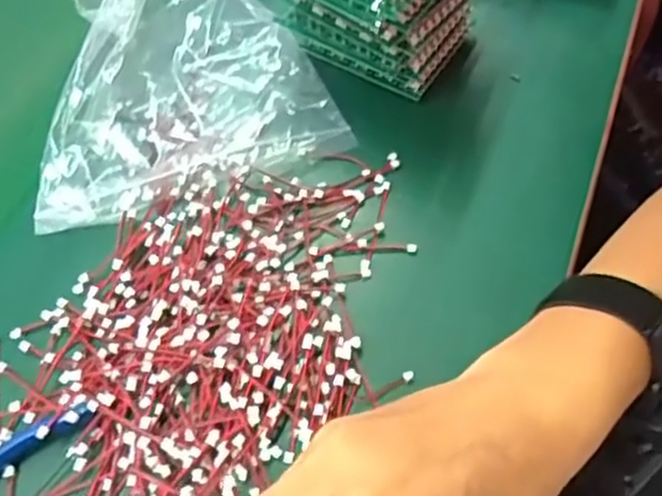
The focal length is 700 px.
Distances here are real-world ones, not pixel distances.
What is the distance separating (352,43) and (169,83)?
11.3 cm

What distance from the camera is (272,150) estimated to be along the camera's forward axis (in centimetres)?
42.3

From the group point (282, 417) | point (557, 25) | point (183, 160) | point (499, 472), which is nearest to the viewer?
point (499, 472)

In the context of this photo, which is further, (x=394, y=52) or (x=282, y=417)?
(x=394, y=52)

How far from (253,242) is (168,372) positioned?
0.081 m

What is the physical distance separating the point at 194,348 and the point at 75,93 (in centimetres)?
16.3

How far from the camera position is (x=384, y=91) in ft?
1.442

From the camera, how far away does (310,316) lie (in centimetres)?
36.3

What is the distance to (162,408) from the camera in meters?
0.344

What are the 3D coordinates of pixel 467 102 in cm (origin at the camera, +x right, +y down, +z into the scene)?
(8.8, -9.3, 43.7)

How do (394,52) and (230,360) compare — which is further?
(394,52)

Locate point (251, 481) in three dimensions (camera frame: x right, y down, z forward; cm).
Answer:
(-3.4, 10.5, 32.6)

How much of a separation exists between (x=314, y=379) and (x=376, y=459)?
5.10 inches

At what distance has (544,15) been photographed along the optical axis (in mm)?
473

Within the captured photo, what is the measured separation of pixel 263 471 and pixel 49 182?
204 millimetres

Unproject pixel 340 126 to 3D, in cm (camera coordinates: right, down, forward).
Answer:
(0.7, -7.4, 42.8)

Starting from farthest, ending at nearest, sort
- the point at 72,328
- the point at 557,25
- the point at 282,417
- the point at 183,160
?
1. the point at 557,25
2. the point at 183,160
3. the point at 72,328
4. the point at 282,417

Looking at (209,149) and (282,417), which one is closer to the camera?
(282,417)

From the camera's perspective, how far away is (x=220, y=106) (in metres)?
0.441

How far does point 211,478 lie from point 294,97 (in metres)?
0.231

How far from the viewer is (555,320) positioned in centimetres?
27.3

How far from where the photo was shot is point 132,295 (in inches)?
14.77

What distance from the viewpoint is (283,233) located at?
1.293 feet
